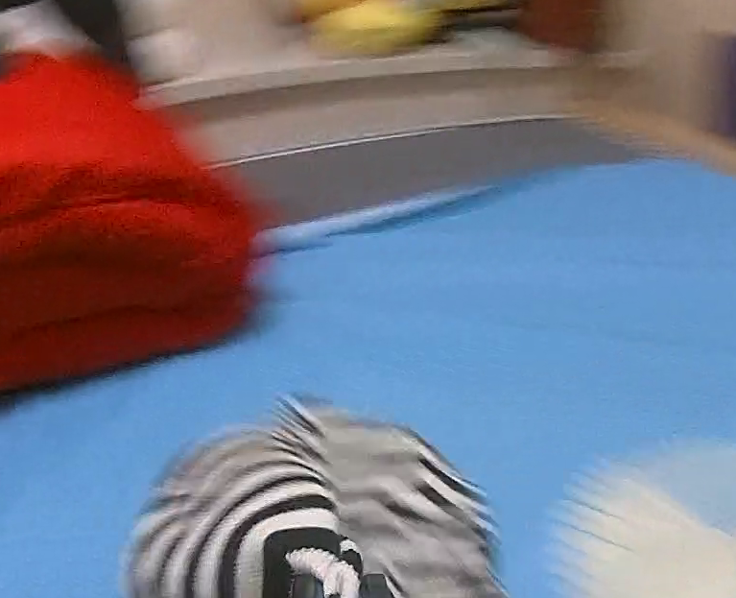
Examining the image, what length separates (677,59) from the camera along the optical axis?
51.46 inches

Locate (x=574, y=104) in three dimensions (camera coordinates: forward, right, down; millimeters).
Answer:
(1363, 412, -404)

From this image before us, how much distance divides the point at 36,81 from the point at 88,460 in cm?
31.7

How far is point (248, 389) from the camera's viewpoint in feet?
1.880

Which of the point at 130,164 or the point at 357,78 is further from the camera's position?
the point at 357,78

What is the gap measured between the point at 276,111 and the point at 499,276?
53.0cm

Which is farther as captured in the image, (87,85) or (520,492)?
(87,85)

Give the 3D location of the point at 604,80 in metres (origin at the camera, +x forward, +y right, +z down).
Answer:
(1.367, 0.480, -0.465)

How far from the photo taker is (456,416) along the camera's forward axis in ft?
1.769

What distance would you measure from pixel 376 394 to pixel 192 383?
6.11 inches

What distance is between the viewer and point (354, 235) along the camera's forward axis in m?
0.854

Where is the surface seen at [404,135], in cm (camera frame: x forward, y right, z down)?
(120.7, 6.3, -28.3)

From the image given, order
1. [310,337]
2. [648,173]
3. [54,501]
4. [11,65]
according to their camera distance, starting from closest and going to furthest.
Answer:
[54,501] → [11,65] → [310,337] → [648,173]

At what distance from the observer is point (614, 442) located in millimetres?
510

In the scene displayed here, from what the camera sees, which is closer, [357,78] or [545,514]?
[545,514]

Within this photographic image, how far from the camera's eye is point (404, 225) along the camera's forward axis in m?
0.874

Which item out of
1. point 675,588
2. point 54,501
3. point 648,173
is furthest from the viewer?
point 648,173

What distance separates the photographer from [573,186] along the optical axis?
3.258 ft

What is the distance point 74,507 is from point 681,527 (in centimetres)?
41.9

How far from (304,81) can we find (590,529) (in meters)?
0.880

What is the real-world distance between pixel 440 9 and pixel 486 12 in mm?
122

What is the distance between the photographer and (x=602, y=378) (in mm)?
587

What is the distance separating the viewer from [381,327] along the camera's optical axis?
0.663 metres
